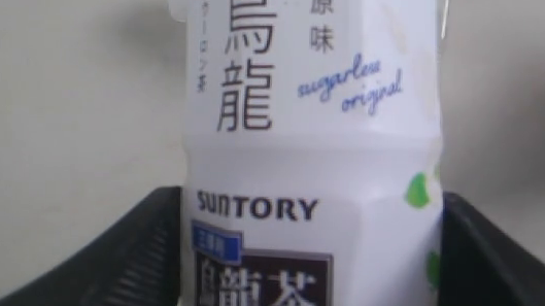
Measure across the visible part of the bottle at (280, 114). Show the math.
Actual span ~ 5.4 cm
Edge pixels: (186, 114), (440, 114)
Span in pixels = 440 - 186 = 254 px
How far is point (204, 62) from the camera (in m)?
0.107
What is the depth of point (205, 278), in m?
0.100
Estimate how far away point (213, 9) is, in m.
0.106
